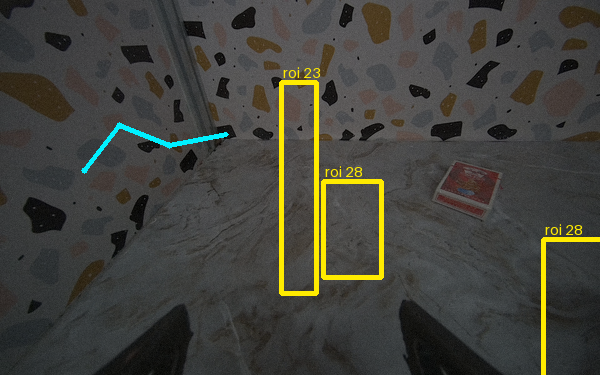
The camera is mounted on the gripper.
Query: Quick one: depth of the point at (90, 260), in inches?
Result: Roughly 11.4 inches
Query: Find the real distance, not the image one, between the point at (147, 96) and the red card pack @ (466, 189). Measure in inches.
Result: Roughly 20.1 inches
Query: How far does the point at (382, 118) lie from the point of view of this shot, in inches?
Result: Roughly 17.5 inches
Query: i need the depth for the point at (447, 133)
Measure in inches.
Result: Roughly 17.3 inches
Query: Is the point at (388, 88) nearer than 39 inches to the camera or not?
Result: Yes
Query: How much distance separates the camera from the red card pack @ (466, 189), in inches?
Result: Roughly 10.6 inches
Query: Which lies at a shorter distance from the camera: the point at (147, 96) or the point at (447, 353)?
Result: The point at (447, 353)
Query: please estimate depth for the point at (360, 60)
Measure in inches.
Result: Roughly 15.4 inches
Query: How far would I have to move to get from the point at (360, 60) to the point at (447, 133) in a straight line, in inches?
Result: Roughly 9.2 inches
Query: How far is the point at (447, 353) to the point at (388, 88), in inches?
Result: Roughly 17.6 inches
